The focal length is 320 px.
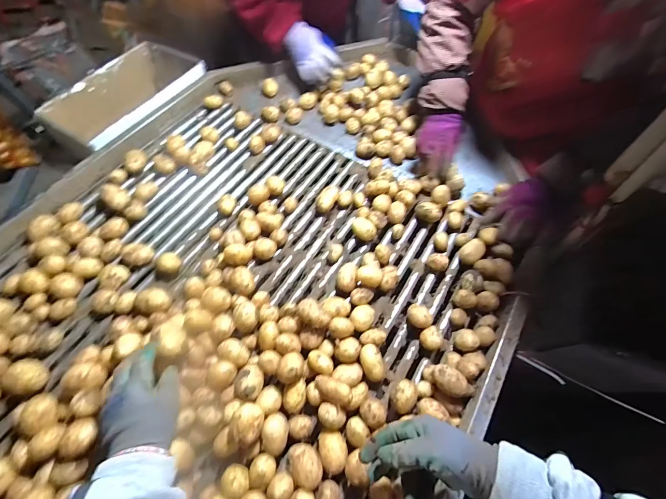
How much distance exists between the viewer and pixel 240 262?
646mm

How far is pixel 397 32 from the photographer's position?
175.6 centimetres

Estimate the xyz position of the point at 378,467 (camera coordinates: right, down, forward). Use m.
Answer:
(0.059, 0.284, 0.425)

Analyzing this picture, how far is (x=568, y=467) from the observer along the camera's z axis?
0.337 m

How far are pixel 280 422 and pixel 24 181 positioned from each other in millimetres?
2137

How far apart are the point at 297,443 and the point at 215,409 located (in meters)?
0.140

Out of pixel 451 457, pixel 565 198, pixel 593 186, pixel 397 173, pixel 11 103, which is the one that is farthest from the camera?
pixel 11 103

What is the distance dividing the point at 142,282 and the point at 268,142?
45.9cm

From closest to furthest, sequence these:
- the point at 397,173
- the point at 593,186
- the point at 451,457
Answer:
1. the point at 451,457
2. the point at 593,186
3. the point at 397,173

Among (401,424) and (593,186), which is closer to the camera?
(401,424)

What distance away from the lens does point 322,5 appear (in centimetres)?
95.3

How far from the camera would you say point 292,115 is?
2.879 feet

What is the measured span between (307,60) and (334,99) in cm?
12.3

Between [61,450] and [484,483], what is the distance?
1.832ft

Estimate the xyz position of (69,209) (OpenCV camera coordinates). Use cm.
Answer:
(-58.3, -9.0, 70.7)

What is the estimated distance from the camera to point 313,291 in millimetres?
668

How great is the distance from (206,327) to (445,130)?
63.4cm

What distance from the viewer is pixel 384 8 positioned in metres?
1.752

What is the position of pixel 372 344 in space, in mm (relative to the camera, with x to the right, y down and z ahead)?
(72, 170, 581)

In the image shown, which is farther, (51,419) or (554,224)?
(554,224)

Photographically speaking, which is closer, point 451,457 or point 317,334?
point 451,457

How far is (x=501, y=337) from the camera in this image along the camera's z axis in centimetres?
57.2

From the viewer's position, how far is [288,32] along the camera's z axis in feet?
2.874
